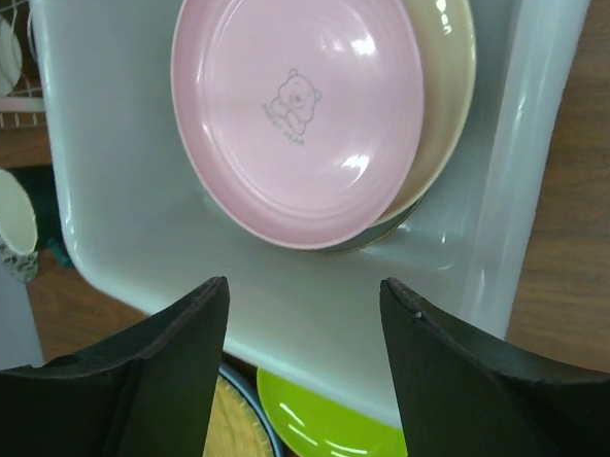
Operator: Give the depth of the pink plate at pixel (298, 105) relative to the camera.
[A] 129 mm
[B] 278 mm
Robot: [B]
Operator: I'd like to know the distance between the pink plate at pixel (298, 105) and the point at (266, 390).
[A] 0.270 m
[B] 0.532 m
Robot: [A]
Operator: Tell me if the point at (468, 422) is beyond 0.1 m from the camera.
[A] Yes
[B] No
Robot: [B]
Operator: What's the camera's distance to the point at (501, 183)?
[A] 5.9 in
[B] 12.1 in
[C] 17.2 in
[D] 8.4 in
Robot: [A]
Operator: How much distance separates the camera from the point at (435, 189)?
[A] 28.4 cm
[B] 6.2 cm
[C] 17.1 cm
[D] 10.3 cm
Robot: [A]
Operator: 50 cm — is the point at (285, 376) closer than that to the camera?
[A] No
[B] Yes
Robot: [B]
